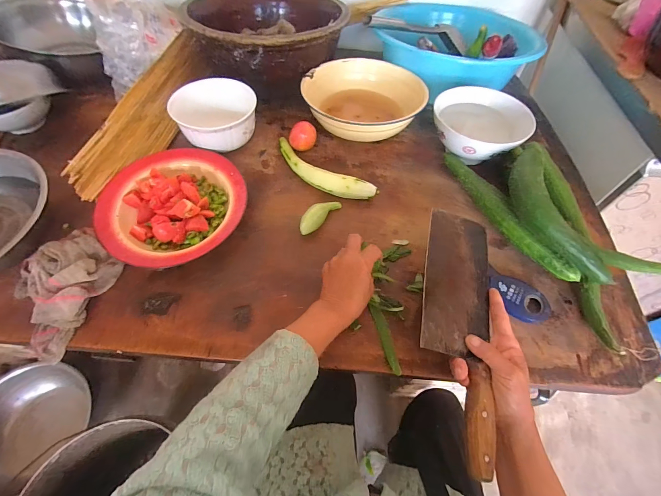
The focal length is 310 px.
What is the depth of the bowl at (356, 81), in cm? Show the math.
Opposite edges: (301, 96), (429, 96)
Physical span ~ 27.4 cm
Span in the image = 429 - 301 = 128 px
Distance = focal length * physical span / span in the image = 310 * 27.4 / 128 = 66.4 cm
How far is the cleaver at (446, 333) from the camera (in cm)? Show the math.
Opposite edges: (461, 216), (473, 477)
Physical span ~ 33.0 cm
Span in the image = sqrt((473 - 461)**2 + (477 - 216)**2) = 261 px
Distance = focal length * physical span / span in the image = 310 * 33.0 / 261 = 39.2 cm
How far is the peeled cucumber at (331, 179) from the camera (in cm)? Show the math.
Opposite edges: (279, 145), (374, 195)
Physical span ~ 19.9 cm
Span in the image = sqrt((374 - 279)**2 + (195 - 145)**2) = 107 px
Distance = focal length * physical span / span in the image = 310 * 19.9 / 107 = 57.7 cm
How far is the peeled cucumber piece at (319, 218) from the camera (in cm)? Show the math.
Opposite edges: (301, 234), (337, 201)
Physical span ~ 8.4 cm
Span in the image = sqrt((337 - 301)**2 + (234 - 201)**2) = 49 px
Distance = focal length * physical span / span in the image = 310 * 8.4 / 49 = 53.1 cm
